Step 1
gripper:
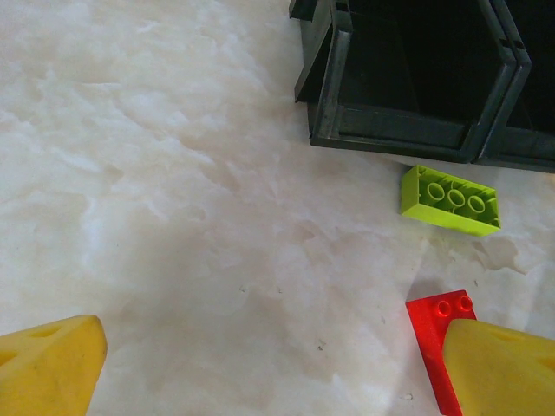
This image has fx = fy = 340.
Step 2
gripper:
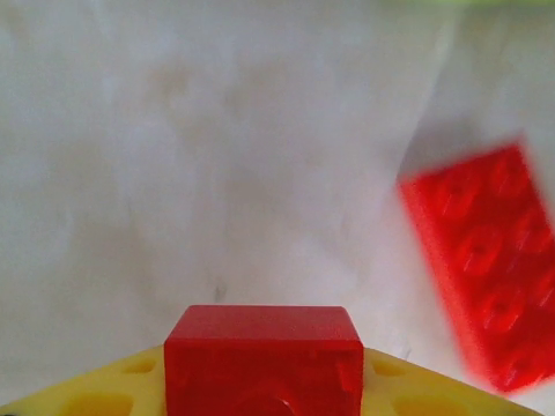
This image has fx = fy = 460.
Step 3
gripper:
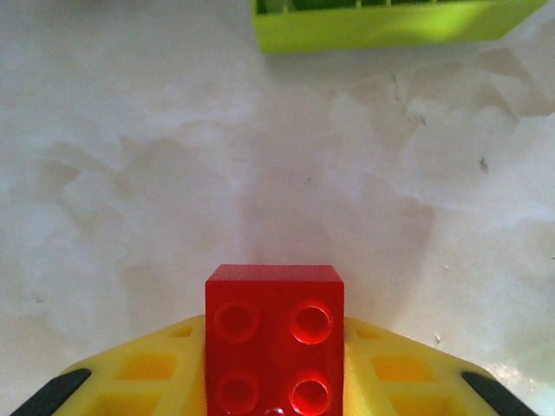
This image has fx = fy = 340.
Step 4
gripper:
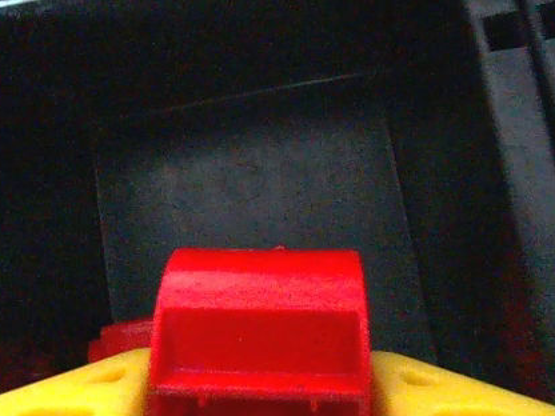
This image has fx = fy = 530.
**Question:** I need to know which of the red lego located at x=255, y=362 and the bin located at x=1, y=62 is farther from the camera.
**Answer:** The bin

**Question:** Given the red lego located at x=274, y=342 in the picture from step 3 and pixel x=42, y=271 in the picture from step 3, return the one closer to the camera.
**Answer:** The red lego located at x=274, y=342 in the picture from step 3

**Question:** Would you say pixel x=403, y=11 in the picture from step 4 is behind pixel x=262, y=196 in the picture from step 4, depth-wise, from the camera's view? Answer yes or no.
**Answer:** No

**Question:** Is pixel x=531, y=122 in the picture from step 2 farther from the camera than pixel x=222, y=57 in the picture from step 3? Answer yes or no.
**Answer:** Yes

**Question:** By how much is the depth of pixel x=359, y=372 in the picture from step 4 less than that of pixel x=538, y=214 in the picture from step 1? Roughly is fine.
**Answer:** 195 millimeters

